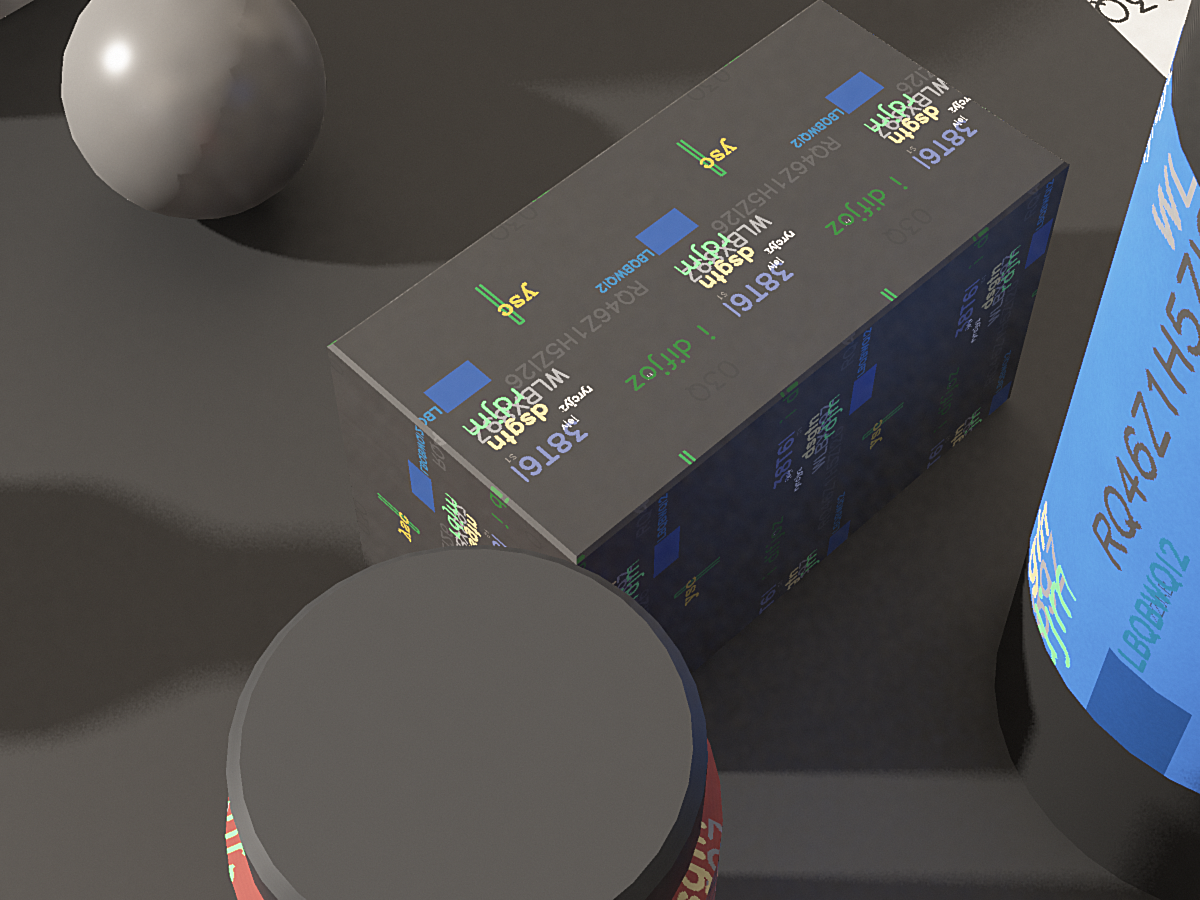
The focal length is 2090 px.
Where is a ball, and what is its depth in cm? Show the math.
Pixel: (194, 100)
Opposite edges: (65, 110), (324, 110)
Span in pixels = 324 − 65 = 259 px
Physical span ≈ 5.4 cm
Depth = focal length × physical span ÷ span in pixels = 2090 × 5.4 ÷ 259 = 43.6 cm
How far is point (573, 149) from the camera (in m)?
0.484
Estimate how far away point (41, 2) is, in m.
0.513
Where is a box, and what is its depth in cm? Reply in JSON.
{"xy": [712, 334], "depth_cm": 35.9}
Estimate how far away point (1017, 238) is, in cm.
38.7
